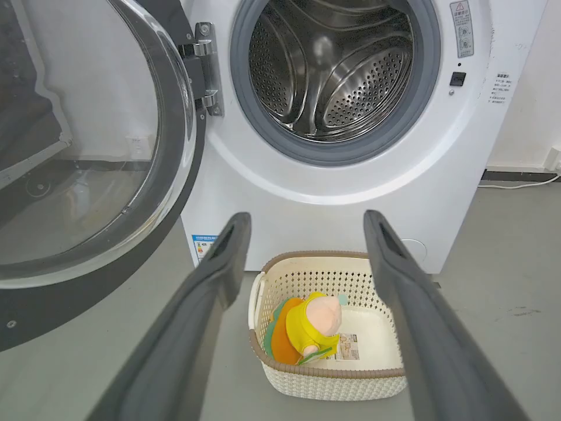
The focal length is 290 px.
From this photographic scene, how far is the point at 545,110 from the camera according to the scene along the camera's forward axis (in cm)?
90.6

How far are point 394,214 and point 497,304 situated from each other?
36.3cm

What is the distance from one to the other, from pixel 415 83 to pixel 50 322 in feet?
1.968

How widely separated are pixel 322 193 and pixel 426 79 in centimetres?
27.8

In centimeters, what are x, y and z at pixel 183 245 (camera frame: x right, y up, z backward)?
(-27.4, -9.9, -84.6)

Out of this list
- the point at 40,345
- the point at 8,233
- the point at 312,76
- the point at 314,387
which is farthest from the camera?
the point at 312,76

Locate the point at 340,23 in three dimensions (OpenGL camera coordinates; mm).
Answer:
(151, 476, -693)

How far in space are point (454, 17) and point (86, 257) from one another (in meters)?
0.567

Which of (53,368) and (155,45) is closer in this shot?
(155,45)

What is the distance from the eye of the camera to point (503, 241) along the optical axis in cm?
79.6

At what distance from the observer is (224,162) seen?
54.4 cm

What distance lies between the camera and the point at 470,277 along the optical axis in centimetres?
70.0

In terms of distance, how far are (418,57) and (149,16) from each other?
389 mm

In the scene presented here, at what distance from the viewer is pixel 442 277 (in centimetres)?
70.4

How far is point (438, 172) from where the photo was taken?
1.678 ft

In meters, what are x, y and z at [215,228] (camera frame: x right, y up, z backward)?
(-0.139, -0.039, -0.638)

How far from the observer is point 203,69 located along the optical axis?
0.460 meters

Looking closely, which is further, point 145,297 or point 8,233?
point 145,297

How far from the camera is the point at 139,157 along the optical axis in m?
0.387

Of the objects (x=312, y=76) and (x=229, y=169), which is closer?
(x=229, y=169)

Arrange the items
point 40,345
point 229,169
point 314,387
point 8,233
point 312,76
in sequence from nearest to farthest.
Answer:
point 8,233 < point 314,387 < point 229,169 < point 40,345 < point 312,76

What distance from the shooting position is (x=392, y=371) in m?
0.391

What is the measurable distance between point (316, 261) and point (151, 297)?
0.406 metres
